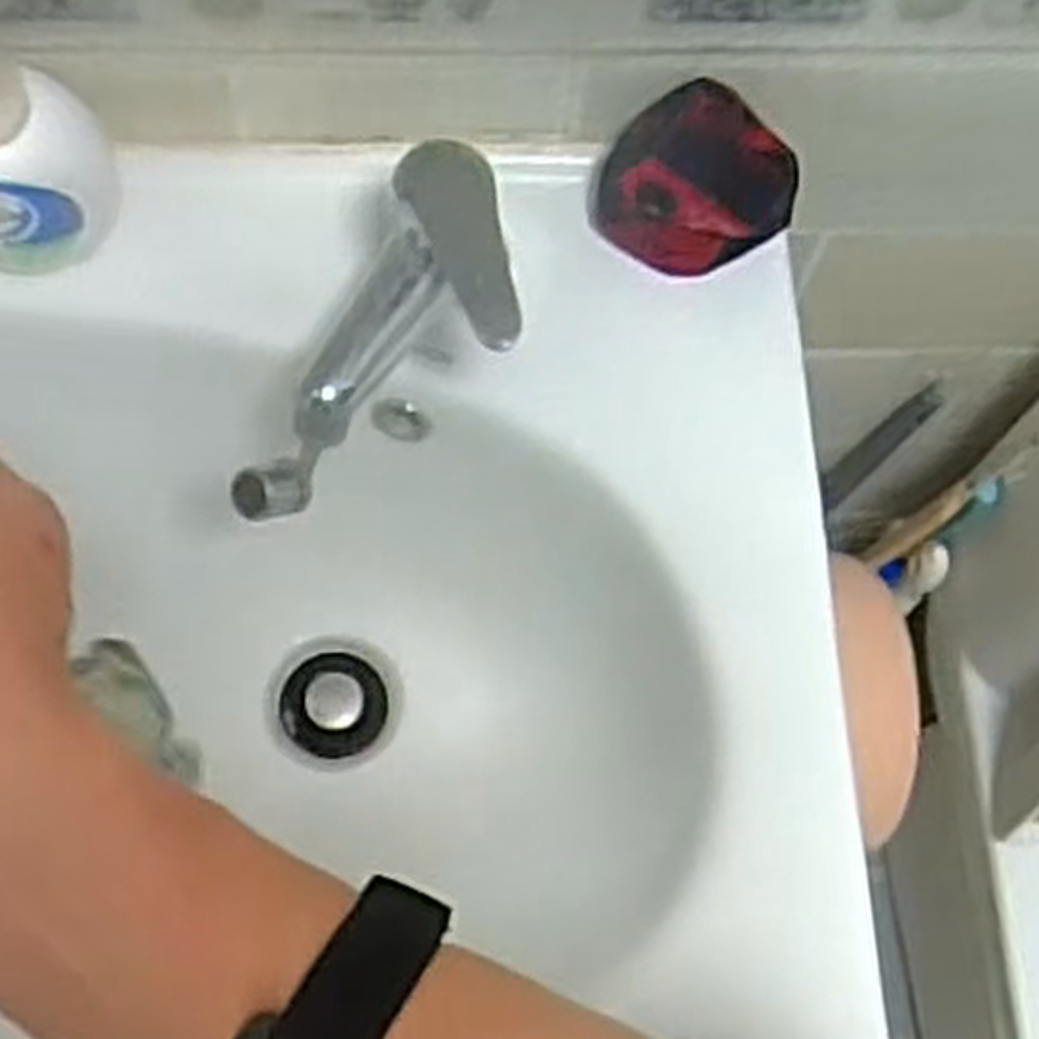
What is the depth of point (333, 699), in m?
0.815
